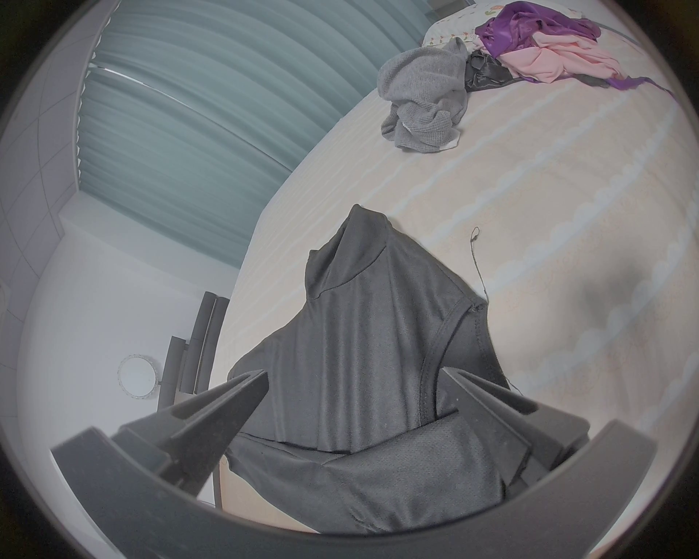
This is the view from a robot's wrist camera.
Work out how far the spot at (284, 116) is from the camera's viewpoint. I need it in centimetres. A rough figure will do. Approx. 102 cm.
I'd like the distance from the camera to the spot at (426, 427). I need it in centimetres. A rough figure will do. Approx. 11 cm.
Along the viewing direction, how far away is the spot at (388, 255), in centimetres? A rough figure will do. Approx. 21 cm.
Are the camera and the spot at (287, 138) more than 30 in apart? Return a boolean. True
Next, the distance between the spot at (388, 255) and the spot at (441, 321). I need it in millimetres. Approx. 93 mm.
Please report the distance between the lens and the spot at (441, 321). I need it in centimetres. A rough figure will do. Approx. 14 cm.
